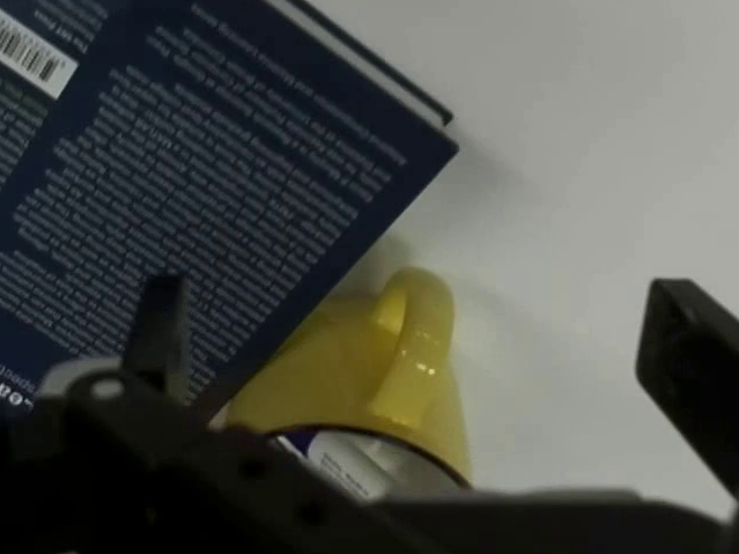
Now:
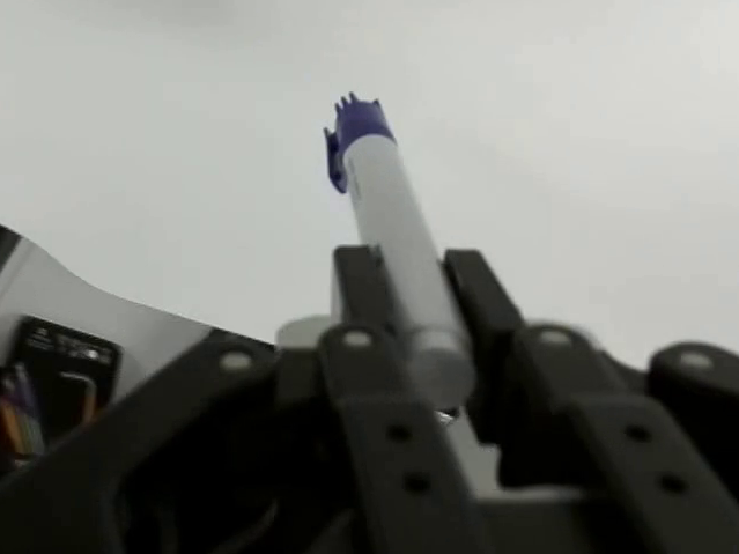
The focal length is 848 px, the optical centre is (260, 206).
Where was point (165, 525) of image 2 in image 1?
on the gripper
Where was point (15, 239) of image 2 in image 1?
out of view
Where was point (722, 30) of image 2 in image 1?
out of view
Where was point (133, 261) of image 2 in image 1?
out of view
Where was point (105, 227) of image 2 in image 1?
out of view
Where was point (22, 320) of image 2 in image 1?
out of view
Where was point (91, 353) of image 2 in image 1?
out of view
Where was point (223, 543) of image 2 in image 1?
on the gripper
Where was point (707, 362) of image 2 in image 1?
on the gripper
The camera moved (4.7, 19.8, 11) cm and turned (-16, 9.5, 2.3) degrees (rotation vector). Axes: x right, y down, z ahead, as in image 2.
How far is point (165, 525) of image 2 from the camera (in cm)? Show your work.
Match in image 1: it moves with the camera, so can't triangulate
Estimated depth ≈ 10.1 cm
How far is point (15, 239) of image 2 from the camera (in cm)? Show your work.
Match in image 1: out of view, so can't triangulate
Estimated depth ≈ 72.1 cm
